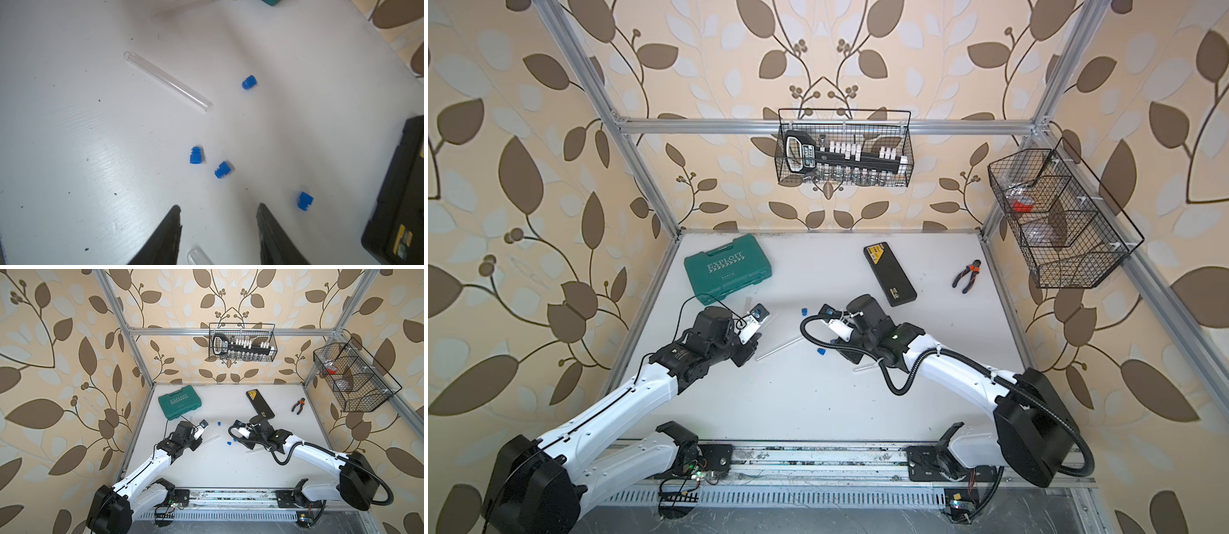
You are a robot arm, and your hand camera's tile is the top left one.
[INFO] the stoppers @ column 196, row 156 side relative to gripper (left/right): left
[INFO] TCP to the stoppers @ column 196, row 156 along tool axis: 105 millimeters
